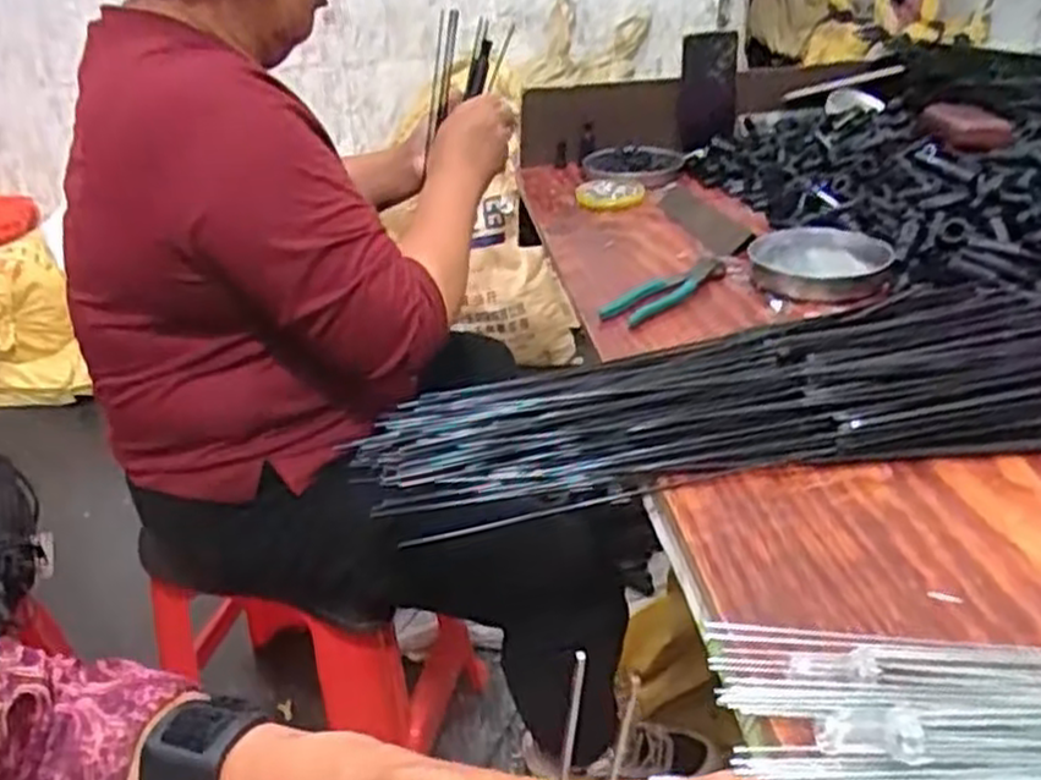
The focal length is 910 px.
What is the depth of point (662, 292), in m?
0.899
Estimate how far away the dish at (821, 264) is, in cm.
90.1
